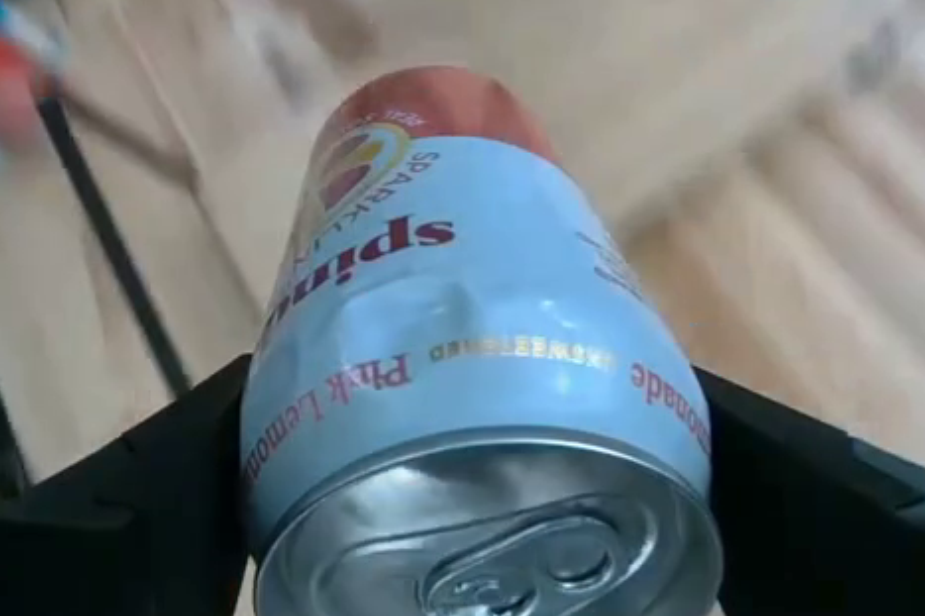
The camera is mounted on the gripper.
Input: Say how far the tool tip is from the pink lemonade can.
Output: 1.6 inches
